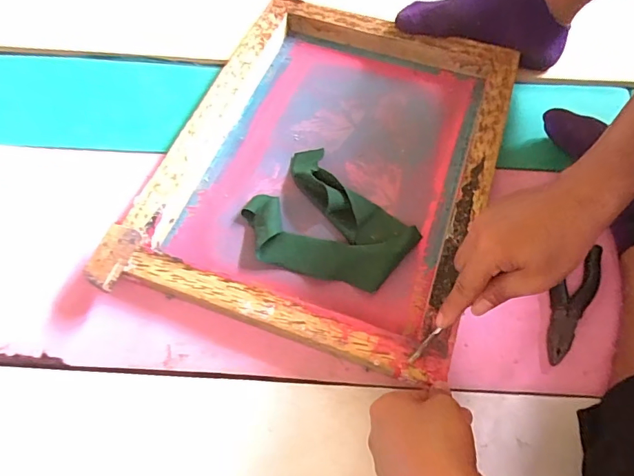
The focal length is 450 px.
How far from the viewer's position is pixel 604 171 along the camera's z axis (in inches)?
13.61

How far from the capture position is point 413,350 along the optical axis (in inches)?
16.77

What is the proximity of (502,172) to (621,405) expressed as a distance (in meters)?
0.281

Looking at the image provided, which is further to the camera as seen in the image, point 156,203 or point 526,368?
point 156,203

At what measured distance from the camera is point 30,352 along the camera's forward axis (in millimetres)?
475

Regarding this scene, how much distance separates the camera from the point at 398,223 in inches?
20.21

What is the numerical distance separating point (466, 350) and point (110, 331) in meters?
0.368

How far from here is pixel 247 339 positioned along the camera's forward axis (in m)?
0.471

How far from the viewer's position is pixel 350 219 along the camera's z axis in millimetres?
510

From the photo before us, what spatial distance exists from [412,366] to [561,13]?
473 mm

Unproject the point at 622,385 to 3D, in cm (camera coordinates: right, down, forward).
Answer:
(27.1, 13.0, 38.6)

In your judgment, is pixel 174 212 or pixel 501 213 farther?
pixel 174 212

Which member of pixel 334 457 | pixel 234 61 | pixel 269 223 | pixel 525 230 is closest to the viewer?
pixel 525 230

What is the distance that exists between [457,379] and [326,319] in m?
0.144

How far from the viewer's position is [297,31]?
648 millimetres

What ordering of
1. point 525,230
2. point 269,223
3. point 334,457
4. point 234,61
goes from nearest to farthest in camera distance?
1. point 525,230
2. point 334,457
3. point 269,223
4. point 234,61

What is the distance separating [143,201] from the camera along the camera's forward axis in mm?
512

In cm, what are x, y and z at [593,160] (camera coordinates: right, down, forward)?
(22.8, -6.4, 35.5)

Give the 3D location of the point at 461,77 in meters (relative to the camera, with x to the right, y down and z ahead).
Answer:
(0.200, -0.222, 0.604)

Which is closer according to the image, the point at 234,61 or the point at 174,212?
the point at 174,212

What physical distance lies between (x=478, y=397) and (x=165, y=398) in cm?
30.7

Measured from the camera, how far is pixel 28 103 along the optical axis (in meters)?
0.642

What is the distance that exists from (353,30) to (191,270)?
1.337ft
